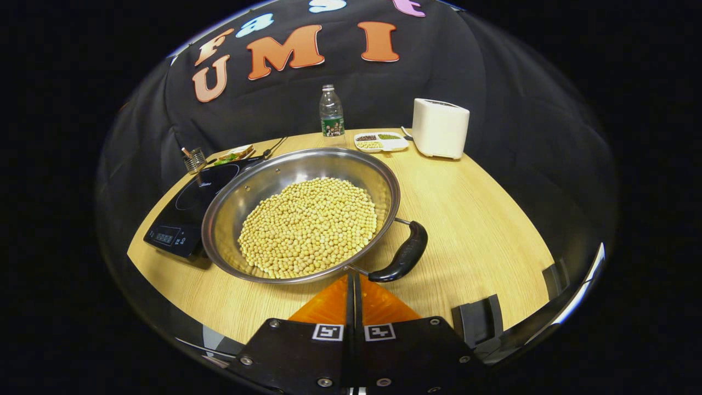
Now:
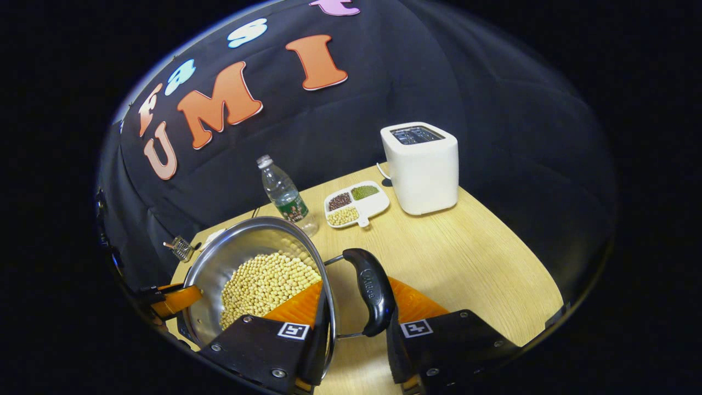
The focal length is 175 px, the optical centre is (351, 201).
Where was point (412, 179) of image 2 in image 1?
[432, 129]
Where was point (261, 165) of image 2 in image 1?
[325, 89]
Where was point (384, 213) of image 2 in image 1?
[403, 151]
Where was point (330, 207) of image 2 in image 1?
[359, 139]
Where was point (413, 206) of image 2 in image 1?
[428, 148]
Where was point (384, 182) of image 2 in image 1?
[405, 136]
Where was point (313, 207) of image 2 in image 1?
[345, 138]
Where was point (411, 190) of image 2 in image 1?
[429, 137]
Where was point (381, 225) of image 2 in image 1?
[399, 156]
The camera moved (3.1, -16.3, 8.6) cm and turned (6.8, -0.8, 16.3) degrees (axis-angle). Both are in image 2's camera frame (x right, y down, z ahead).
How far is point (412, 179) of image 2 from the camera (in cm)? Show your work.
Same point in image 1: (432, 129)
Lens distortion: too large to triangulate
Depth by eye ~ 28.0 cm
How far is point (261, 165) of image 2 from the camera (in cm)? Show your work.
Same point in image 1: (325, 89)
Lens distortion: too large to triangulate
Depth by eye ~ 29.3 cm
